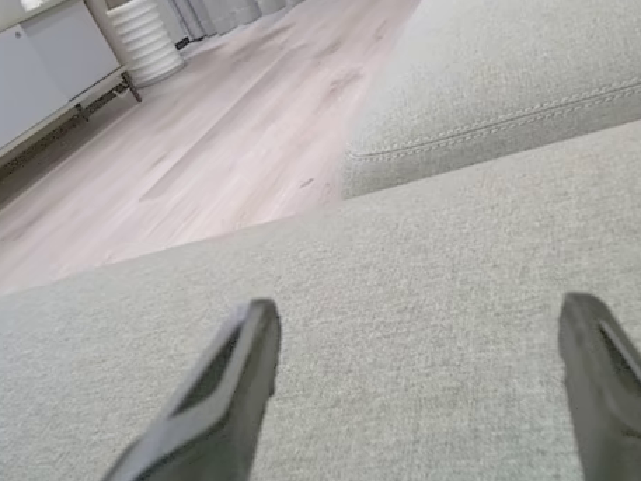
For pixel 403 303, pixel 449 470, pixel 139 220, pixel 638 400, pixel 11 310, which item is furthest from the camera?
pixel 139 220

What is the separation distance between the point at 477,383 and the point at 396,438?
1.06 inches

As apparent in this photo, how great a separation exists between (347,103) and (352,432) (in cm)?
169.3

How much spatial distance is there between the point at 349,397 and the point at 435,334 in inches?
1.31

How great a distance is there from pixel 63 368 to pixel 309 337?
0.128 metres

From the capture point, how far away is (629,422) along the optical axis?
0.071 metres

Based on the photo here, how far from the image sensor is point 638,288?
192 mm

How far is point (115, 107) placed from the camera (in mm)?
3199

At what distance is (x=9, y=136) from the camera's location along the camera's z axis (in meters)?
2.444

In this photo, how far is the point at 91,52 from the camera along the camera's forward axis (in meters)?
2.861

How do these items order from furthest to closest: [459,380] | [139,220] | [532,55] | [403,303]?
[139,220] > [532,55] > [403,303] > [459,380]

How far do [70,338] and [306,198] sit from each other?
1066 mm

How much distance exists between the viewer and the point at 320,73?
2.229 m

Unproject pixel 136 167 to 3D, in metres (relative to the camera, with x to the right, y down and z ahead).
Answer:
(-0.540, -0.216, 2.159)

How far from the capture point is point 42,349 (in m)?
0.344

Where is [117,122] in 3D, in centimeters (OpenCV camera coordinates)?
(-80.8, -47.2, 292.9)

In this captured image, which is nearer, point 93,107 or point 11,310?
point 11,310

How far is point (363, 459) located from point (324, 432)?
1.9cm

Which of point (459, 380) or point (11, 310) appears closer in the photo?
point (459, 380)

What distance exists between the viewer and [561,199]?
261 mm

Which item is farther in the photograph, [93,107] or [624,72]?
[93,107]

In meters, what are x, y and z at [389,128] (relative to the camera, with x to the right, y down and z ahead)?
(0.054, -0.087, 0.536)

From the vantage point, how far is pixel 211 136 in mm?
2133
